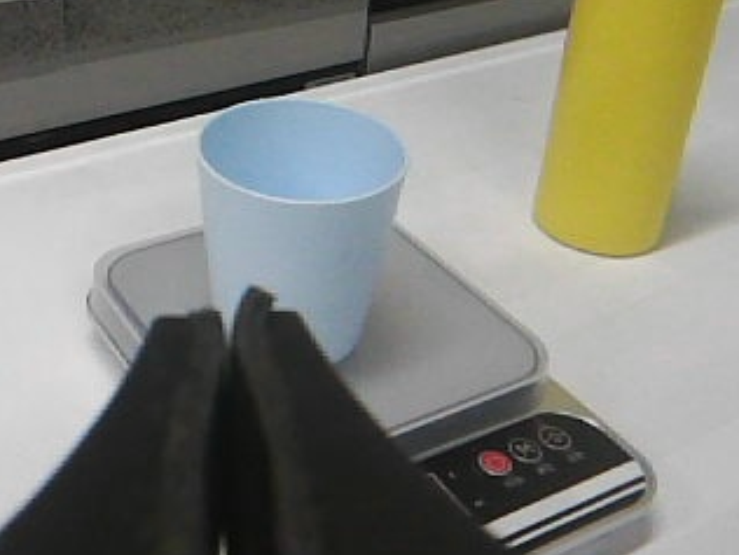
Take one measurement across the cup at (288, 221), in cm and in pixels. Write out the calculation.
Real size ≈ 6.5 cm
Edge pixels: (202, 200), (383, 245)
Size in the image = √((383 − 202)² + (245 − 200)²) = 187 px
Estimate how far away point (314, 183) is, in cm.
44.9
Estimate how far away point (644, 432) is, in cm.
46.0
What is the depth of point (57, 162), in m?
0.632
